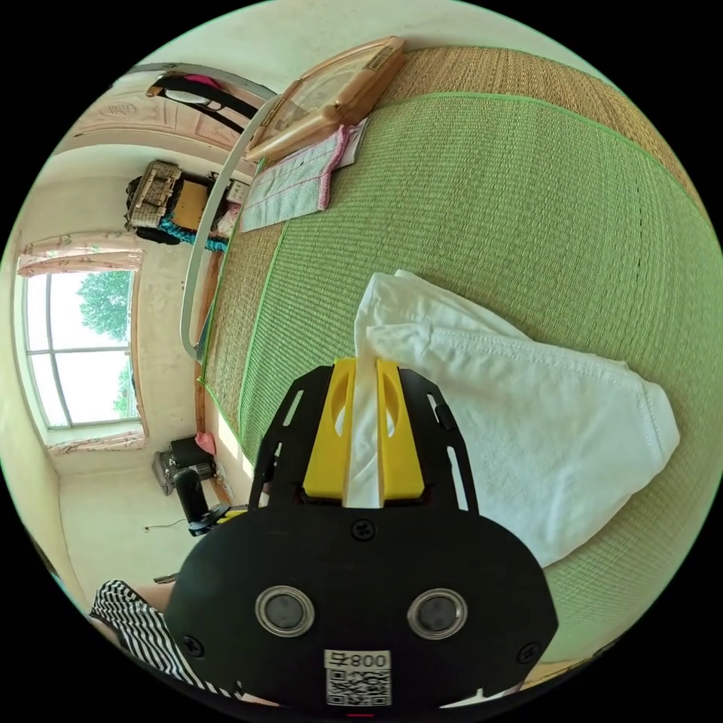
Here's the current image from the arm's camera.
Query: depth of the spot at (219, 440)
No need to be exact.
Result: 215 centimeters.
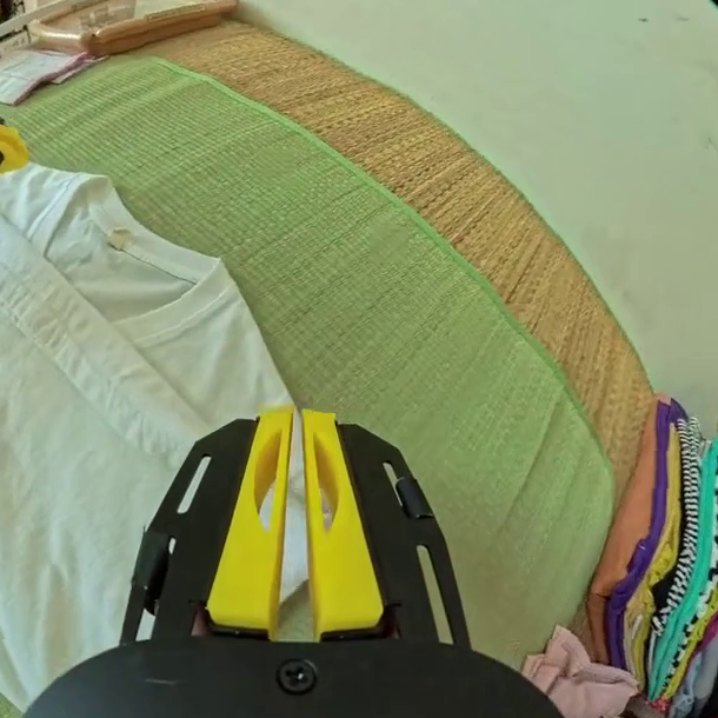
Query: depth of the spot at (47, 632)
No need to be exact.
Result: 11 centimeters.
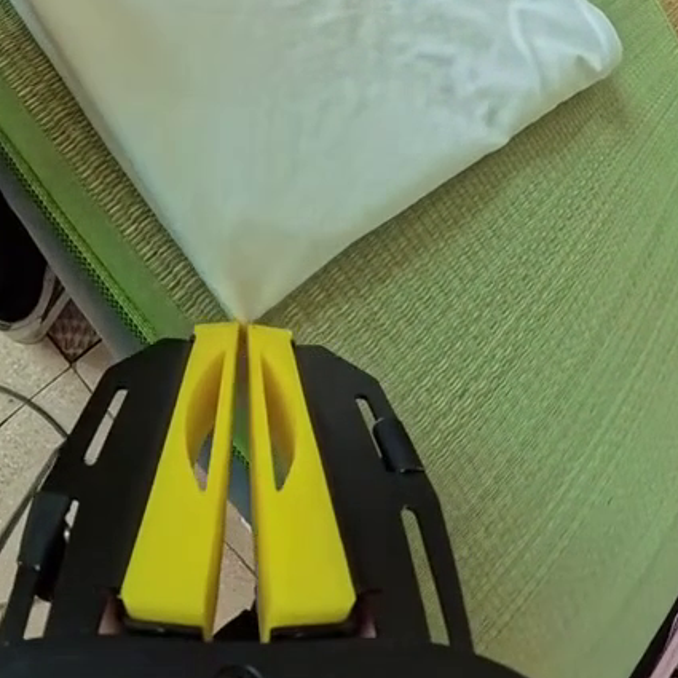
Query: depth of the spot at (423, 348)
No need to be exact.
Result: 23 centimeters.
